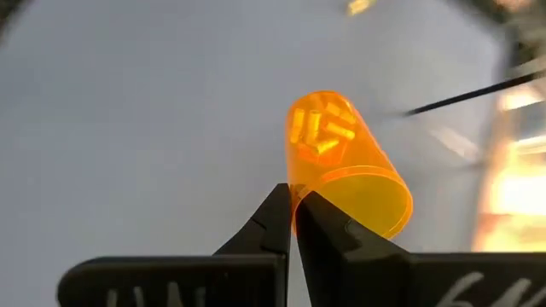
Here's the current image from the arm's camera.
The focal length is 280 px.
What's the camera depth reading for the bottle at [341, 162]? [mm] Answer: 108 mm.
depth of point [293, 256]
[mm] Answer: 364 mm.
Find which of point [368, 112] and point [466, 89] lies farther from the camera. Answer: Point [466, 89].
How do point [107, 214] and point [332, 27] compare, which is closer to the camera? Answer: Point [107, 214].
For the log: distance between the bottle at [341, 162] and point [466, 89]? [mm] Answer: 555 mm.
How much distance lies between point [107, 214] and point [368, 112], point to point? [mm] Answer: 378 mm.
Let me check the distance from point [332, 27] to point [293, 256]. [mm] Answer: 342 mm.
Is point [60, 53] nearer than 190 mm to the camera or not? Answer: No.
